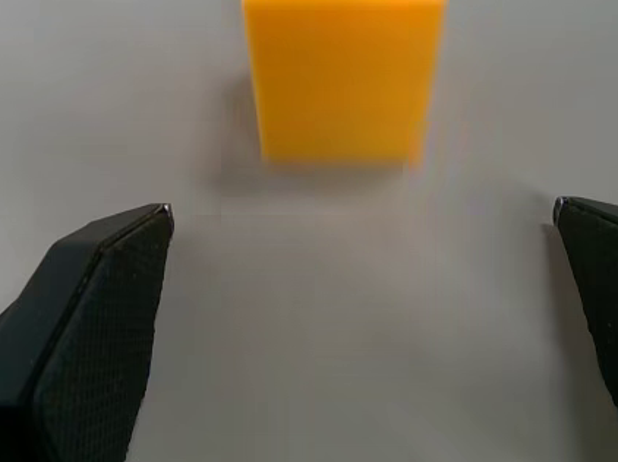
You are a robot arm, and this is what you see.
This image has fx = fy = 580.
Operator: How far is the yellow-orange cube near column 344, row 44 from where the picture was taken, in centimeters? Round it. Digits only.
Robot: 9
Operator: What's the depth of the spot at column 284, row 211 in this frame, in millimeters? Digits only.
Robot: 109
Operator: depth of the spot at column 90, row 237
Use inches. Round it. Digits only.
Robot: 3
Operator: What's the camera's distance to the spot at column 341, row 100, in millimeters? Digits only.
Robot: 100
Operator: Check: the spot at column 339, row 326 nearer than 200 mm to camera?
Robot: yes
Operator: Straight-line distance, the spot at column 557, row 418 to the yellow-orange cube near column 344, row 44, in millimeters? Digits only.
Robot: 67
